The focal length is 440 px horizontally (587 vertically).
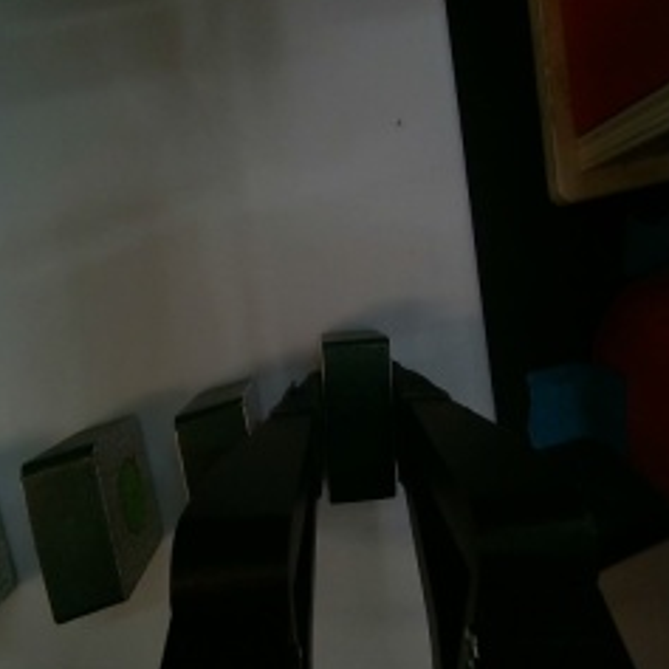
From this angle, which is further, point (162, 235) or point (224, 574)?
point (162, 235)

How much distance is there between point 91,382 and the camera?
16.8 centimetres

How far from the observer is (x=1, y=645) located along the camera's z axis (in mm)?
168

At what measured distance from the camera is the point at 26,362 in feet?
0.54

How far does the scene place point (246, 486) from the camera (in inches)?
3.27

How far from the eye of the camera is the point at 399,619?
0.18 metres

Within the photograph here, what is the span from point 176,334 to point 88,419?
1.63 inches

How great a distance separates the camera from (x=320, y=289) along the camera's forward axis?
17.4cm

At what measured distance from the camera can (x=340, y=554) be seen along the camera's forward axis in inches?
7.00

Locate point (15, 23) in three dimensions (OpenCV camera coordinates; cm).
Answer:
(-11.4, -8.3, 15.8)

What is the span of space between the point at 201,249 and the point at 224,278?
0.038 ft

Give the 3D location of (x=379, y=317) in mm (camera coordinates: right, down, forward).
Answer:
(18, -5, 176)

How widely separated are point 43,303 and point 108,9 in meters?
0.08

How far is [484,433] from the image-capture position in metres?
0.10

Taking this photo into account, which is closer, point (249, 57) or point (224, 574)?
point (224, 574)

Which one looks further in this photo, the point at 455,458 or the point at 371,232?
the point at 371,232

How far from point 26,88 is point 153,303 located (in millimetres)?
73

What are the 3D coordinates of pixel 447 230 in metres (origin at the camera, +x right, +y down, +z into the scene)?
(0.045, -0.031, 0.175)

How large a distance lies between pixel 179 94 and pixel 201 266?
0.05m

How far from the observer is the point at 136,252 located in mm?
168

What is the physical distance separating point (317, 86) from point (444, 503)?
12.9cm
